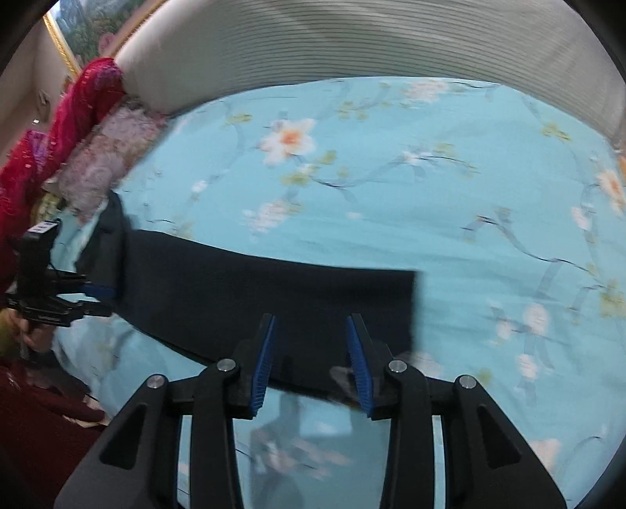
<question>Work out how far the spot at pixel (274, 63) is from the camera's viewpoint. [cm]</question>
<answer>Close to 36.7 centimetres.</answer>
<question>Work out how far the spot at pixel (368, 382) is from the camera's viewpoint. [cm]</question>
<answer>Close to 7.3 centimetres.</answer>
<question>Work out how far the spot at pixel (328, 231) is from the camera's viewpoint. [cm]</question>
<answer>Close to 24.0 centimetres.</answer>
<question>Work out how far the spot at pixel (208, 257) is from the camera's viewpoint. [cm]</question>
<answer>Close to 24.4 centimetres.</answer>
